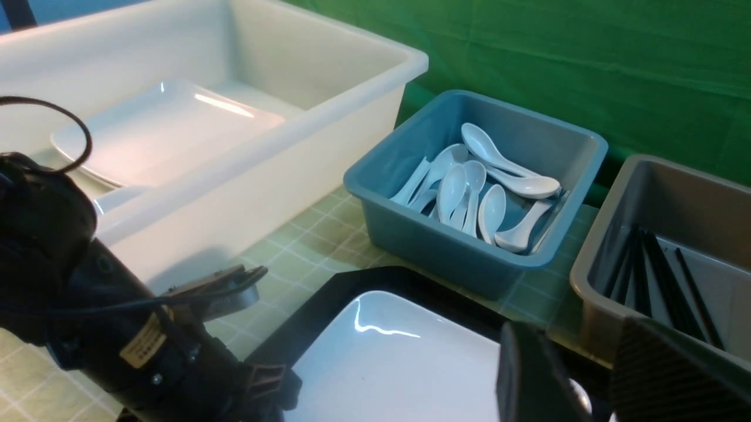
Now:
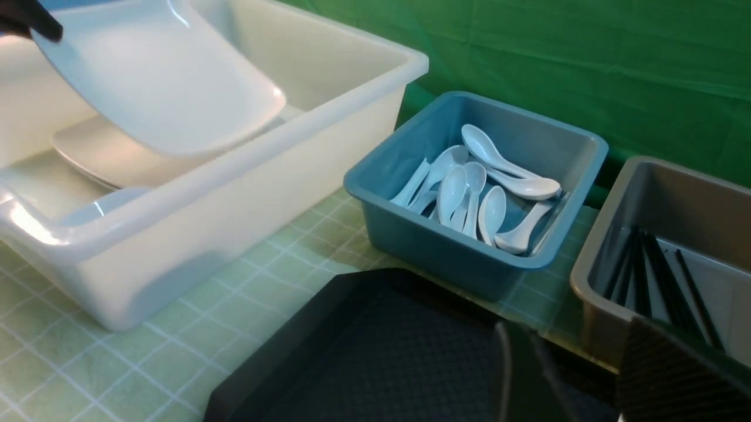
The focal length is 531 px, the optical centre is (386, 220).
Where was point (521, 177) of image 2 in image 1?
[520, 175]
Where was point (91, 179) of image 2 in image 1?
[91, 177]
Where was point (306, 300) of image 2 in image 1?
[306, 298]
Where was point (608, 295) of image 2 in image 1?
[607, 294]
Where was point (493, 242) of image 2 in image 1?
[492, 241]
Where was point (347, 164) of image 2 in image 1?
[346, 163]
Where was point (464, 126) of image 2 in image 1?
[464, 125]
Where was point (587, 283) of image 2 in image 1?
[587, 281]
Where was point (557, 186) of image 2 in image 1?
[557, 185]
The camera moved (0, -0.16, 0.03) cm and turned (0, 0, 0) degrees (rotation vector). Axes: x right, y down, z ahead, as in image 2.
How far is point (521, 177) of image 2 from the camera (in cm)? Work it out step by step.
In image 1: (520, 175)
Lens distortion: small
Corrected for the turn = (520, 175) rotated by (0, 0, 0) degrees = (520, 175)
Disparity in y = 175 - 177 = -2 px, too small to triangulate
Depth by eye ≈ 72.2 cm
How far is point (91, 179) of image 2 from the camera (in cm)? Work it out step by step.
In image 1: (91, 177)
Lens distortion: small
Corrected for the turn = (91, 177) rotated by (0, 0, 0) degrees = (91, 177)
Disparity in y = 177 - 179 = -2 px, too small to triangulate
Depth by eye ≈ 65.0 cm
